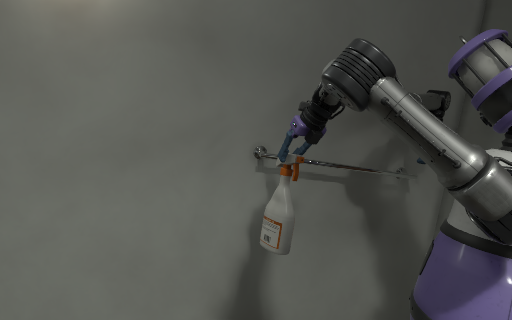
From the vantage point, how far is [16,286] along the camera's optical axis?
132.0 centimetres

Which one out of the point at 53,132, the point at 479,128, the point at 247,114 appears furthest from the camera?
the point at 479,128

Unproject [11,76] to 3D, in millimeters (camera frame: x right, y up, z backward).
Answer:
(-699, 239, -1229)

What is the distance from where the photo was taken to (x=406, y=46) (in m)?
1.569

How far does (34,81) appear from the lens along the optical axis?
4.092ft

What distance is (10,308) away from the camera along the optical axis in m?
1.324

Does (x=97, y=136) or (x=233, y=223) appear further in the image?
(x=233, y=223)

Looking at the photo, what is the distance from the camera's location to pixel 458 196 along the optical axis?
0.688 metres

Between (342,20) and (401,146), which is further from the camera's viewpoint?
(401,146)

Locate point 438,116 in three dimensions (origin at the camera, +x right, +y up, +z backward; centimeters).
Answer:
(61.6, 14.7, -145.1)

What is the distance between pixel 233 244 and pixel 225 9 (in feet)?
2.573

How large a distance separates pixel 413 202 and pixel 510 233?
1.029 m

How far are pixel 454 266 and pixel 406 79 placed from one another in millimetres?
902

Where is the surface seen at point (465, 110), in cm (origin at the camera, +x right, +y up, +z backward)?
(81.0, 19.1, -166.3)

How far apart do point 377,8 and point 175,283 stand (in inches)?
46.62

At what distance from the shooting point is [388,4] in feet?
4.999

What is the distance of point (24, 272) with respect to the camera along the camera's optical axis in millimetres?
1320

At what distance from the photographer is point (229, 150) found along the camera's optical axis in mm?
1443

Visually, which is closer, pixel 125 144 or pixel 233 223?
pixel 125 144

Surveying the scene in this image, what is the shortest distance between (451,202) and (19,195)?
4.967ft

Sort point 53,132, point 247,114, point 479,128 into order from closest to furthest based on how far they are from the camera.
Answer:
point 53,132
point 247,114
point 479,128

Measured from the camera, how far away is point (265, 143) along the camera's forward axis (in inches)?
58.05

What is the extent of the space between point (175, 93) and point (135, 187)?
32.6cm
